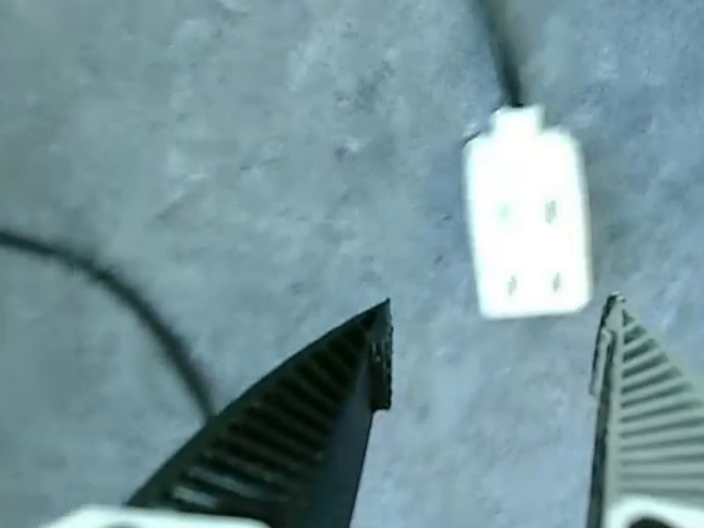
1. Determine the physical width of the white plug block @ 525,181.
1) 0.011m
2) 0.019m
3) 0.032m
3)
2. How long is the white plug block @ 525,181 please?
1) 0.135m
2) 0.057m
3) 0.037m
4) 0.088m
2)
